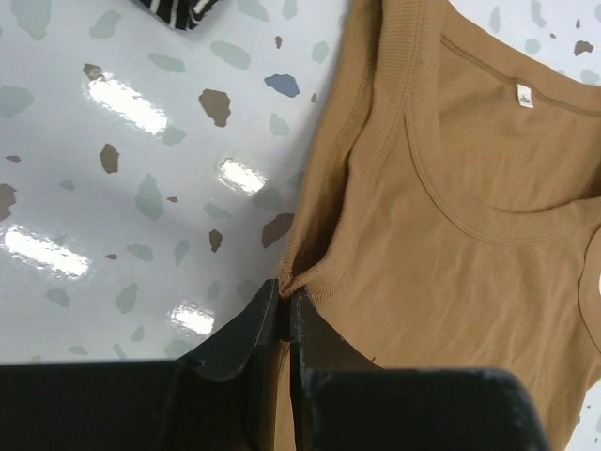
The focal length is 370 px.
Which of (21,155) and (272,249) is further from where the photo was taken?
(272,249)

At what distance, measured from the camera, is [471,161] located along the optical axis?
0.806 ft

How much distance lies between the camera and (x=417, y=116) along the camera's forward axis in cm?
21.8

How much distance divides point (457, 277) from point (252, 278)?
14.6 cm

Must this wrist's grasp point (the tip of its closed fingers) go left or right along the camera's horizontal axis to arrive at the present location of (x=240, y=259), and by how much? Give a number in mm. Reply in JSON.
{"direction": "left", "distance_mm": 29}

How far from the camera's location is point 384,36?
198 millimetres

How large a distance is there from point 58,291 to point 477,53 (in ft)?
0.909

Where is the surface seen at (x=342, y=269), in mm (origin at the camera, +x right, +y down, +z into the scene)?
(21, 23, 210)

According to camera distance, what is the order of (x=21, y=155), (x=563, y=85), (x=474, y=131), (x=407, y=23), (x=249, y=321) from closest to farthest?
1. (x=249, y=321)
2. (x=21, y=155)
3. (x=407, y=23)
4. (x=474, y=131)
5. (x=563, y=85)

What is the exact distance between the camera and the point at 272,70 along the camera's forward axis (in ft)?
0.642

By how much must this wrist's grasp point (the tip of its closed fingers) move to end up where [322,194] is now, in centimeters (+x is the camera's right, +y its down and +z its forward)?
(1.7, -4.3, 5.5)

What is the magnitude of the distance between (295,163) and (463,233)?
129 millimetres

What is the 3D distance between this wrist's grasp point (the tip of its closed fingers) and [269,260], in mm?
66

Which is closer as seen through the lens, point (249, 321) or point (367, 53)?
point (249, 321)

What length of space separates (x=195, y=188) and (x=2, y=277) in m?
0.099

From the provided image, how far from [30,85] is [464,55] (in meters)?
0.237

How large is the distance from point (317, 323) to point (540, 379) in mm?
310

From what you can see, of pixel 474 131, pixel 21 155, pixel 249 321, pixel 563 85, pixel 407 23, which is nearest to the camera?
pixel 249 321

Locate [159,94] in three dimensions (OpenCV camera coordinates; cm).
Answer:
(-7.3, -6.6, 18.0)

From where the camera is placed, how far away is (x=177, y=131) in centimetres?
18.5

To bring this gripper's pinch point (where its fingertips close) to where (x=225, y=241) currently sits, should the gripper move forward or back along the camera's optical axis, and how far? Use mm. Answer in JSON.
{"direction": "forward", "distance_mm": 55}

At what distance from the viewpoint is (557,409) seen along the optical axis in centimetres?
32.7

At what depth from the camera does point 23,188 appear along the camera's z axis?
0.168 meters

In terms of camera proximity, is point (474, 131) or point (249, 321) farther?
point (474, 131)

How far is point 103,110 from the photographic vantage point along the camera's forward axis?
6.82 inches

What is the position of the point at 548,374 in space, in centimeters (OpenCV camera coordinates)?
(21.1, 12.7, 31.5)

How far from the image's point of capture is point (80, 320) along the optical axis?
0.185 metres
